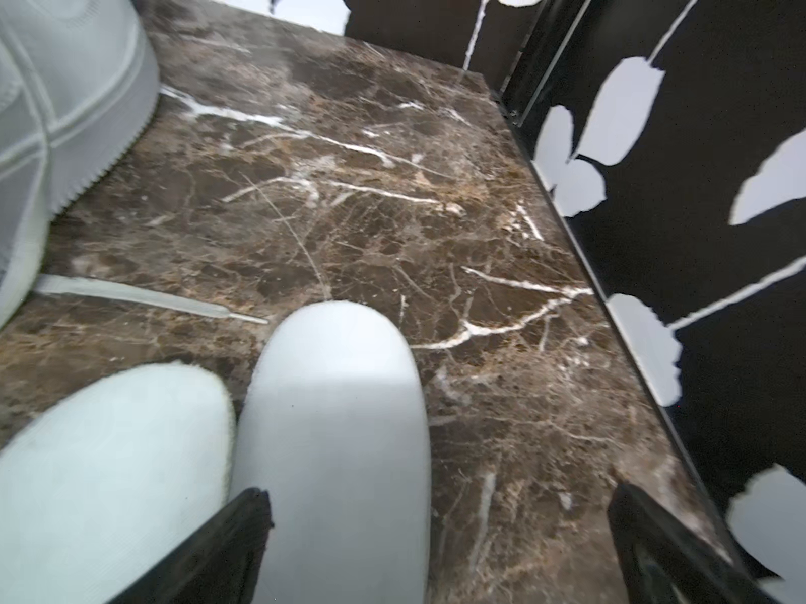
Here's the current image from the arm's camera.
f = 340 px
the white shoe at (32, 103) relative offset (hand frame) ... Left by 16.7 cm, up by 9.7 cm, forward by 9.7 cm.
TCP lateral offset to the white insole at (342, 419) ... Left by 3.9 cm.
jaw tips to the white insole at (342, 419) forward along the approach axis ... 4.6 cm.
